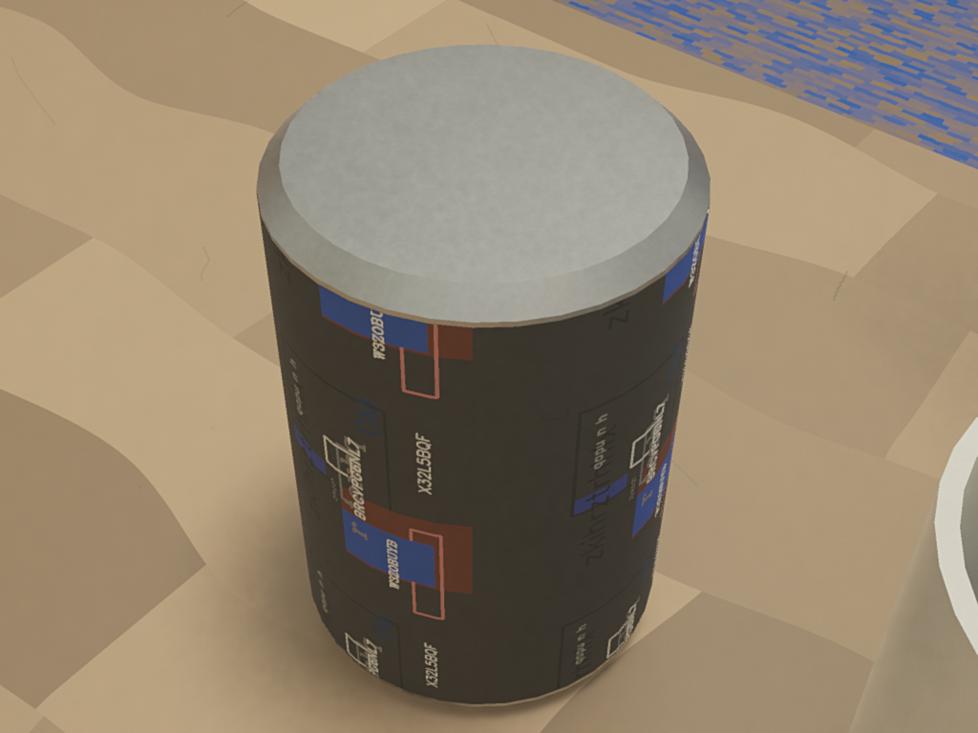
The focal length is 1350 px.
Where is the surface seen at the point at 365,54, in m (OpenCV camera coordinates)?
(-0.041, -0.103, 0.447)

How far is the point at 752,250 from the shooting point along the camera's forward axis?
1.232 ft

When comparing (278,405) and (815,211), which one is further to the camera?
(815,211)

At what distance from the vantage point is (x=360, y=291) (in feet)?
0.652

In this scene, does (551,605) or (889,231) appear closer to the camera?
(551,605)

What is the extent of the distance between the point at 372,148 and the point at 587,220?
0.127 ft

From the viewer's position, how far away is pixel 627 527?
245mm

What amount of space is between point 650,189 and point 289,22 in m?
0.281

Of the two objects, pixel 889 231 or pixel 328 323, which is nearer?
pixel 328 323

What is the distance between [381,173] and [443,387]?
0.036 m

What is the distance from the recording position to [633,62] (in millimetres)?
445

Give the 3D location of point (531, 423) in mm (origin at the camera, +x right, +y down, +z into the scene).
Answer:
(7, 9, 211)

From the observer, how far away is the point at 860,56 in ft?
6.015

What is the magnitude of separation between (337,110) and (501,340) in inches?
2.21

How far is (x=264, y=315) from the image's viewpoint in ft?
1.163

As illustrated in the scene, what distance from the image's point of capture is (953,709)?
0.525ft

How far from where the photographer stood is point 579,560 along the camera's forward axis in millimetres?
241

